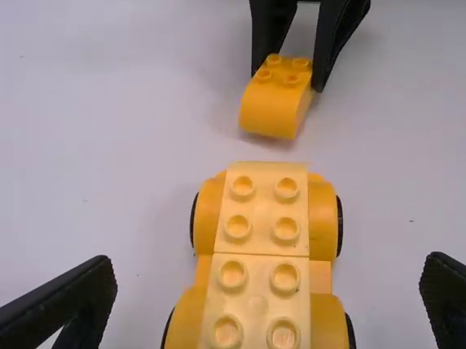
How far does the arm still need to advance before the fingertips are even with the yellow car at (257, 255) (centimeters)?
Roughly 0.8 cm.
